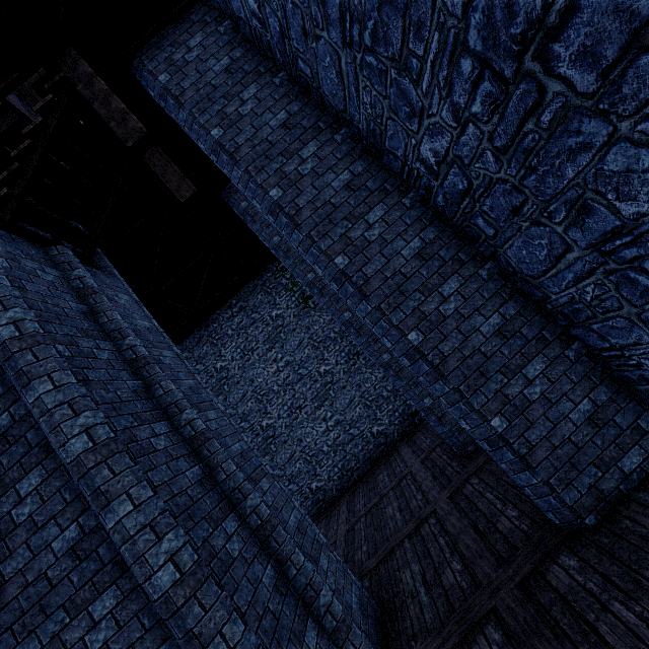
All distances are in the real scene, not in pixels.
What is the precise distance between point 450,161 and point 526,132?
104 centimetres

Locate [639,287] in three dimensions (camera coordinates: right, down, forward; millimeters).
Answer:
(2883, -339, 2971)

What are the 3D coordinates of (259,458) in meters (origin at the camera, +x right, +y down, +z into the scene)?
(-1.21, 2.48, 5.99)

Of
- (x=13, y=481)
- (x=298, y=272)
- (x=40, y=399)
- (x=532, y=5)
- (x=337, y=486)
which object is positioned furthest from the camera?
(x=337, y=486)

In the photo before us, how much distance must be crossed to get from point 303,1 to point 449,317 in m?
4.22

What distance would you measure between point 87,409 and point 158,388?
134 cm

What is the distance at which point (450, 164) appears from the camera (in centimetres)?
379

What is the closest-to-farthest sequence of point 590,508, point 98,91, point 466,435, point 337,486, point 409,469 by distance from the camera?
point 590,508 → point 98,91 → point 466,435 → point 409,469 → point 337,486

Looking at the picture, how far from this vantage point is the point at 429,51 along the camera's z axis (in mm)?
2961

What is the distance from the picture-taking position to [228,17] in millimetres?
5559

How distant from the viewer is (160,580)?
9.49 feet

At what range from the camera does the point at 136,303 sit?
6.68m

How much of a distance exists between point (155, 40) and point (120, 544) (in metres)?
7.57

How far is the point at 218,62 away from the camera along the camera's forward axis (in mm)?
5477

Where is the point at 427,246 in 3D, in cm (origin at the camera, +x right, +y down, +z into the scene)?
(146, -110, 462)

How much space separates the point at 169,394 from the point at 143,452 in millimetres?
1226

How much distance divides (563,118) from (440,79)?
121 cm

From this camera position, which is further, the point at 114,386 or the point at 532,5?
the point at 114,386

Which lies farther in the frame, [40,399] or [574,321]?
[574,321]

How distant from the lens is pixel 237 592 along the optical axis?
10.7 ft

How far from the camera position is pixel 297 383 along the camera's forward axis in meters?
14.7

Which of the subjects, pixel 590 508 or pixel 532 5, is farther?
pixel 590 508

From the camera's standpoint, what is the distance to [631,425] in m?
4.01
